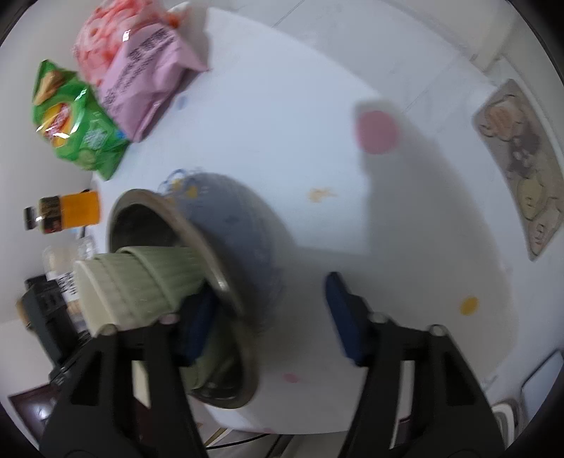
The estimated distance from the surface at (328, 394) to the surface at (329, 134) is 21 centimeters.
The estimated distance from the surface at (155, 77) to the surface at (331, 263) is 20 centimeters.
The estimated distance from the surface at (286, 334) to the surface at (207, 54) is 26 centimeters.
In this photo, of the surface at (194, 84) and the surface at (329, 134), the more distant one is the surface at (194, 84).
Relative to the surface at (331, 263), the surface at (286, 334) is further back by 3 centimeters.
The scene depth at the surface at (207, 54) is 15 centimeters.
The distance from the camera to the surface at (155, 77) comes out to 13 centimeters.
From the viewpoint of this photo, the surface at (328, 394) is 15 centimeters away.
